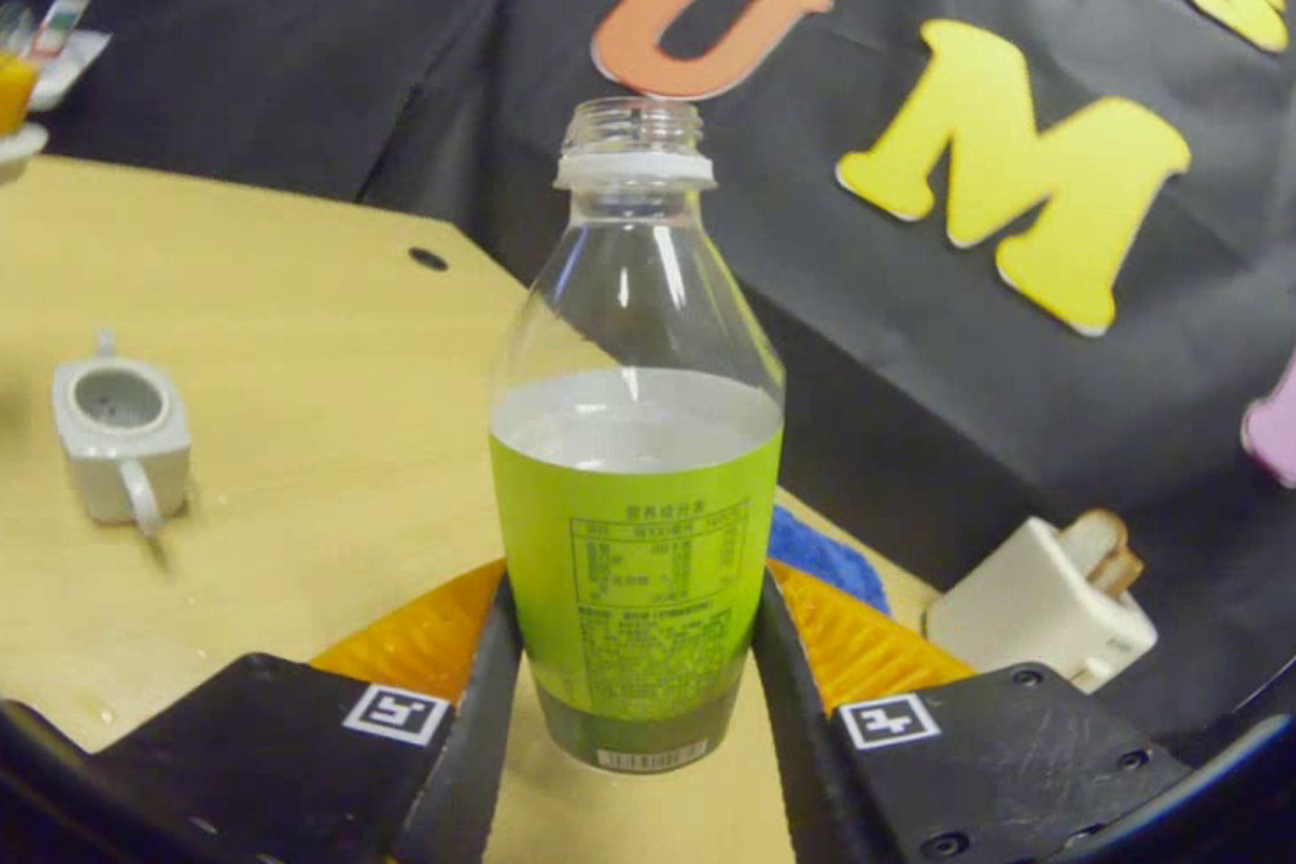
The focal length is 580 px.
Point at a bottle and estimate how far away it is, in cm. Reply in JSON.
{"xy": [642, 380], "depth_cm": 9.5}
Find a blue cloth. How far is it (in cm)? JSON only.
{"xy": [807, 550], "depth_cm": 38.7}
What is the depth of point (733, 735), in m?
0.233
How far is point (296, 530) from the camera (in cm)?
22.1
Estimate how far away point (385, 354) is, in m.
0.415
